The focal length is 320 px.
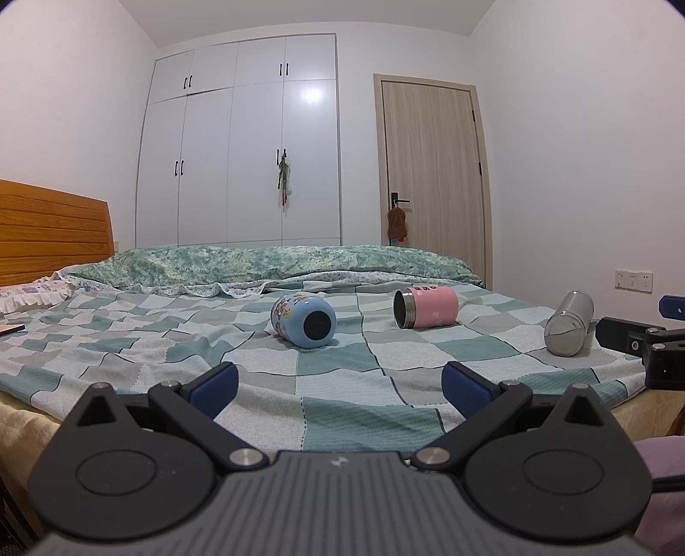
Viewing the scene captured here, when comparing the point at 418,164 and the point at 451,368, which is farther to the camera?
the point at 418,164

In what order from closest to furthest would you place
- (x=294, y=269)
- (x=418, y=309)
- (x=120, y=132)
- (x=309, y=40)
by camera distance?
(x=418, y=309) < (x=294, y=269) < (x=120, y=132) < (x=309, y=40)

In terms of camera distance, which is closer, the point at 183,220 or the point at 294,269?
the point at 294,269

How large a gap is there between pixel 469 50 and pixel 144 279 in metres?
3.205

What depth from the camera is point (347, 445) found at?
0.214 metres

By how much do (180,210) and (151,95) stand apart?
123.9 centimetres

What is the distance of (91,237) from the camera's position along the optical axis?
1626 millimetres

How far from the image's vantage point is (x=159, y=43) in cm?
205.5

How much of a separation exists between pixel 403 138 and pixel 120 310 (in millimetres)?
2284

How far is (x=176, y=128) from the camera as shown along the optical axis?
2222 millimetres

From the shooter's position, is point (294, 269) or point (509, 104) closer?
point (294, 269)

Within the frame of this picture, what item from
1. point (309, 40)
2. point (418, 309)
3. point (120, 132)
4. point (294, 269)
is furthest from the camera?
point (309, 40)

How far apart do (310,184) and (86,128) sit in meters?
1.770

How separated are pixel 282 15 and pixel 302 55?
50.3 cm

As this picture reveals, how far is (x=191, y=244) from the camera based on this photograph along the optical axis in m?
2.314

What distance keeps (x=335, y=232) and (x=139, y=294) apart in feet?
5.272

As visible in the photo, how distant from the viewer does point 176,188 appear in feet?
7.449

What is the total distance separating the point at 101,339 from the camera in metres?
0.453

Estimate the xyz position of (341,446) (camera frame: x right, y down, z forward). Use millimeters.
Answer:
(0, 118, 213)

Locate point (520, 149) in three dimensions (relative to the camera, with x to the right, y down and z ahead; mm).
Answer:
(1294, -979, 1892)

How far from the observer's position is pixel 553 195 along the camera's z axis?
161.8 centimetres

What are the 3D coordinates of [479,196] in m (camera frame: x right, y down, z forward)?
(1.135, -0.728, 2.380)

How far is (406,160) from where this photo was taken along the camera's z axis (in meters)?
2.332
